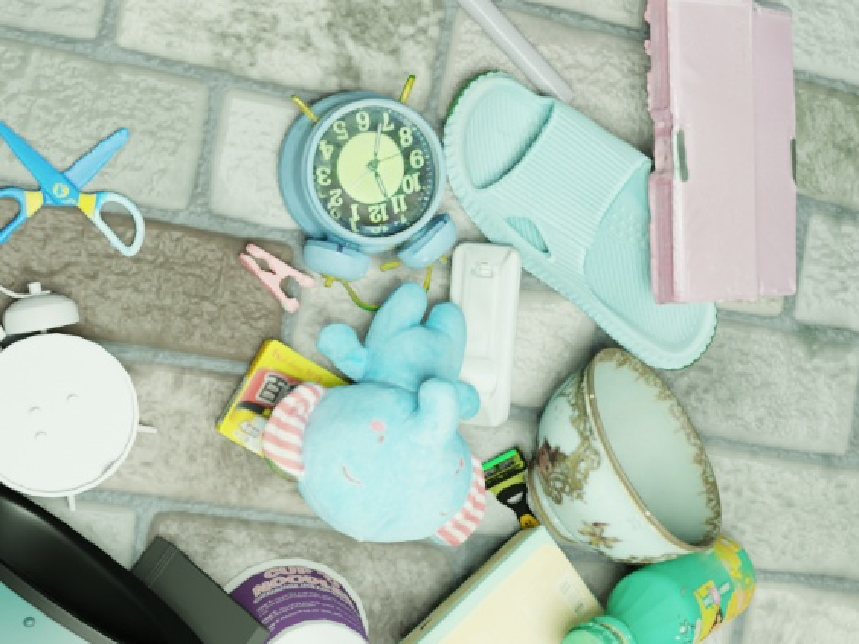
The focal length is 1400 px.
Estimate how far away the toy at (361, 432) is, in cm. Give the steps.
Endpoints: (404, 283), (404, 542)
Actual size ≈ 17.6 cm
Size in pixels = 542 - 283 = 259 px
Depth = focal length × actual size / size in pixels = 1400 × 17.6 / 259 = 95.1 cm
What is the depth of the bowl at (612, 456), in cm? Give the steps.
Endpoints: (622, 350), (622, 562)
Actual size ≈ 15.4 cm
Size in pixels = 562 - 350 = 212 px
Depth = focal length × actual size / size in pixels = 1400 × 15.4 / 212 = 101.7 cm
